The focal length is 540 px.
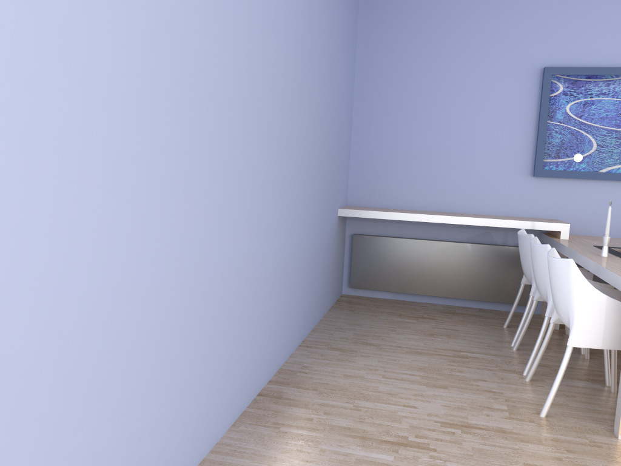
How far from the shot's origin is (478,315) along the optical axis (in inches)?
179

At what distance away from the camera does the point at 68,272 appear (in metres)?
1.26

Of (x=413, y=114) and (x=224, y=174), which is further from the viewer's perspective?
(x=413, y=114)

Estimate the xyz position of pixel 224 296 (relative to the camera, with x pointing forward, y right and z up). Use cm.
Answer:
(221, -35, -26)

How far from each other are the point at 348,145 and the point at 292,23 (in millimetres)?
2038

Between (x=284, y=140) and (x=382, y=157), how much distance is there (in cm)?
219

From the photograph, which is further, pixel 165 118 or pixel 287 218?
pixel 287 218

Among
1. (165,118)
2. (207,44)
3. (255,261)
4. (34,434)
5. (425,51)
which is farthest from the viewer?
(425,51)

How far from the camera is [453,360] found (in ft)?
11.2

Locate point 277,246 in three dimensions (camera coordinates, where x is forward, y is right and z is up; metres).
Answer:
(2.90, -0.18, -0.07)

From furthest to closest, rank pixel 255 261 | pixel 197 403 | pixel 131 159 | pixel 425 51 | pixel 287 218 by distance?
pixel 425 51
pixel 287 218
pixel 255 261
pixel 197 403
pixel 131 159

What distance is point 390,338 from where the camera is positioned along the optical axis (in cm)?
381

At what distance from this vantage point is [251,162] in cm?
240

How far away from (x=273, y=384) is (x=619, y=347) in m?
1.73

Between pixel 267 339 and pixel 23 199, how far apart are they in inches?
74.1

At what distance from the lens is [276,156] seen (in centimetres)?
276

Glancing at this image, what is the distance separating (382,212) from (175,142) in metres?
2.97

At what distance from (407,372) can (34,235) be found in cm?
246

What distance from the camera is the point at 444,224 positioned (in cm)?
483

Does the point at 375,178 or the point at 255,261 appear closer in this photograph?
the point at 255,261

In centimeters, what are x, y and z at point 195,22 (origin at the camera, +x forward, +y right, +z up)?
(178, -38, 70)

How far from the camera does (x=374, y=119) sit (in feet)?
16.0

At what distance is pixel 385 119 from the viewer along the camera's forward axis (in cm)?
485
